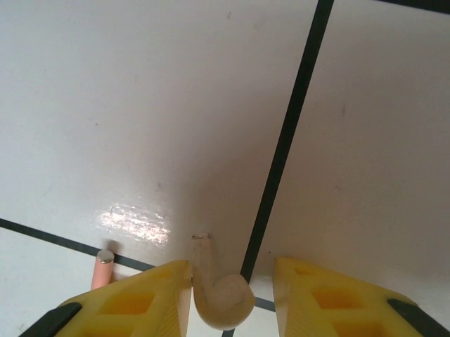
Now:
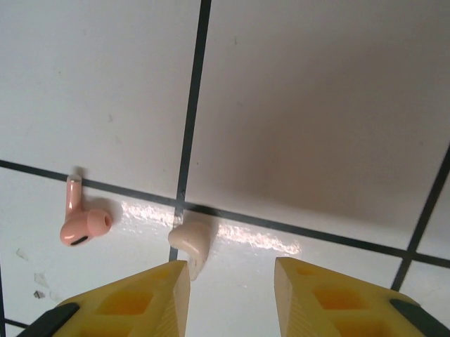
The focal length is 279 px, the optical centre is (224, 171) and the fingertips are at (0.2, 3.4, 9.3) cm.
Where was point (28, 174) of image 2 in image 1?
[44, 241]
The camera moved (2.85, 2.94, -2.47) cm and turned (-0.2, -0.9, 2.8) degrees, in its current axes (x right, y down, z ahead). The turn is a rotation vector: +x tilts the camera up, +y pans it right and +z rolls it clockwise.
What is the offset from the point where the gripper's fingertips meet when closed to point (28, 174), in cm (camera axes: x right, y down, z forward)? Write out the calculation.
Match in image 1: (44, 241)
Lens distortion: small
Corrected for the turn = (44, 241) rotated by (0.2, 0.9, -2.8) degrees = (54, 248)
Disparity in y = 248 − 174 = 74 px
Pixels from centre = 248 − 171 = 77 px
Depth = (focal length × move down − pixels from centre × move ahead) ÷ disparity = (279 × 2.94 − 77 × (-2.47)) ÷ 74 = (820.26 − (-190.19)) ÷ 74 = 1010.45 ÷ 74 = 13.7 cm
Right of the camera ≈ -9.8 cm
Down from the camera ≈ 0.2 cm
From the fingertips = (right, down, depth) − fingertips = (-9.8, 0.2, 13.7) − (0.2, 3.4, 9.3) = (-10.0, -3.2, 4.4) cm
Is that point where the fingertips would close? no
